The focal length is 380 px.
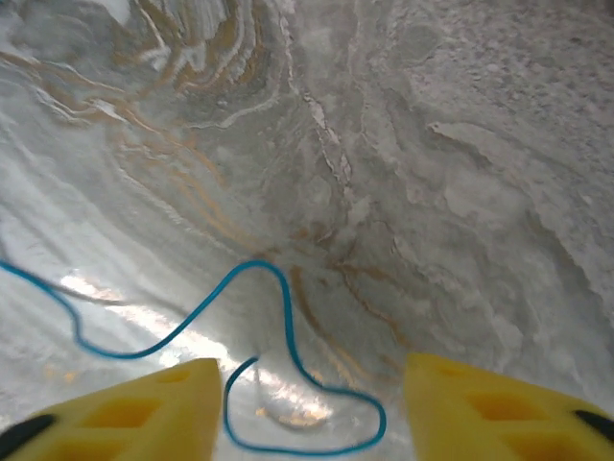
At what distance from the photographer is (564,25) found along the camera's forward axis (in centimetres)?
10.7

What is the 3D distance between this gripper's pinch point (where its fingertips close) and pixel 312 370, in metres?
0.030

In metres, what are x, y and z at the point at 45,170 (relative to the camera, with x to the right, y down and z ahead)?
(-0.085, -0.020, 0.121)

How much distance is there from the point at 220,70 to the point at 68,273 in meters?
0.083

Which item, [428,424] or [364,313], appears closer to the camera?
[428,424]

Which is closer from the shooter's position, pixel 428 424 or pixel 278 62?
pixel 428 424

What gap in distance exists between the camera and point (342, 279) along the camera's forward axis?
4.66 inches

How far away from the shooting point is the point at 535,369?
11.8cm

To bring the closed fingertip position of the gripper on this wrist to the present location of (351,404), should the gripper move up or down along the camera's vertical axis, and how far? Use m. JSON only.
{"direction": "down", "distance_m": 0.022}

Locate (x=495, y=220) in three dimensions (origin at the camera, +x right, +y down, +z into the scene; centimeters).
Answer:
(5.7, -0.3, 11.4)

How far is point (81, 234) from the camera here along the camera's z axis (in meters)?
0.122

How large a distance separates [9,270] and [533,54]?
0.180 metres

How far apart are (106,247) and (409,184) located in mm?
99

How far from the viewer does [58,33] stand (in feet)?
0.380

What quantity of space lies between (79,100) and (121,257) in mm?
52

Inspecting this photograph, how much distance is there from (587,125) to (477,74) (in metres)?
0.036

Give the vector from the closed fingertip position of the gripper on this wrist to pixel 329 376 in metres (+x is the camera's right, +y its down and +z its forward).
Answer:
(0.006, 0.012, 0.028)

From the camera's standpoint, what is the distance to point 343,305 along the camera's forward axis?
11.9 centimetres

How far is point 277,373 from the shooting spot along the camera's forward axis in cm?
12.3

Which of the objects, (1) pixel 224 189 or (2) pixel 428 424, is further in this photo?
(1) pixel 224 189

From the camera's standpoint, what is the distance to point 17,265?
0.125m

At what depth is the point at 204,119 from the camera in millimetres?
116

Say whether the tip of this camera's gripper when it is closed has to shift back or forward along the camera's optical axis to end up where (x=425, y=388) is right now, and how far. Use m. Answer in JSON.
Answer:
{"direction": "back", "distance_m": 0.017}

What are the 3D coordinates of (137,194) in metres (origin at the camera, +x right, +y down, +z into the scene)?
(-0.055, -0.012, 0.120)

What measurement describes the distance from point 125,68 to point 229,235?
0.061 meters
